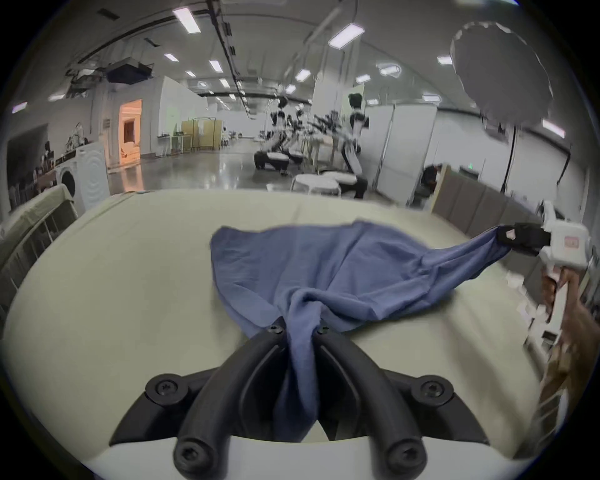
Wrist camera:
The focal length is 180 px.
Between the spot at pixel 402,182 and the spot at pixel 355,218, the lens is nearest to the spot at pixel 355,218.
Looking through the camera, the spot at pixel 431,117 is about 165.4 cm away.
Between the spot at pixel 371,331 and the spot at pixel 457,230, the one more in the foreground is the spot at pixel 371,331.
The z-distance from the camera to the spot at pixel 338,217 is 60.8 cm.
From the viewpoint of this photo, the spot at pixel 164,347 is 15.6 cm away.
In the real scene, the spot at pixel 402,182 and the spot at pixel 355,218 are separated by 245.9 cm, point to point.
